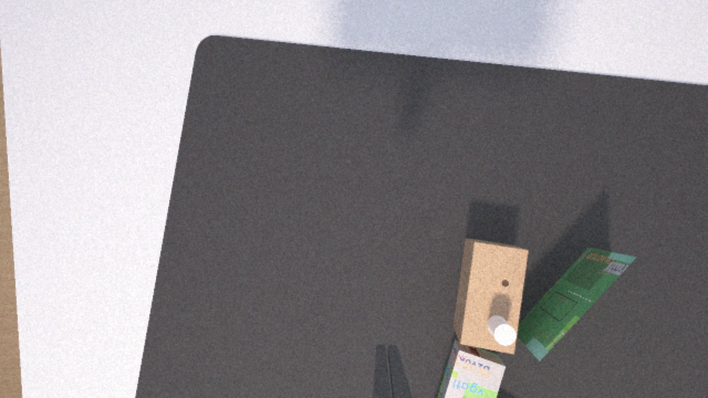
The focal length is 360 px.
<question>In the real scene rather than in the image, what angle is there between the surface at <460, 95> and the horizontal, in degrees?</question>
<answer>0 degrees</answer>
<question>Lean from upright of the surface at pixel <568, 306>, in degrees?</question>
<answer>0 degrees</answer>
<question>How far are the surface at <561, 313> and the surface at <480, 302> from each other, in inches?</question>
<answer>2.1 inches</answer>
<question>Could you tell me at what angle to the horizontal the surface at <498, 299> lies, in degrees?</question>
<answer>0 degrees</answer>
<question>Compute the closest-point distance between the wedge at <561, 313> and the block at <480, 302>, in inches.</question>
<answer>0.3 inches</answer>
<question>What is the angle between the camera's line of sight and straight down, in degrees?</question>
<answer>8 degrees</answer>
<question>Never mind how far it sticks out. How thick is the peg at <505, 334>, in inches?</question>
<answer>0.5 inches</answer>
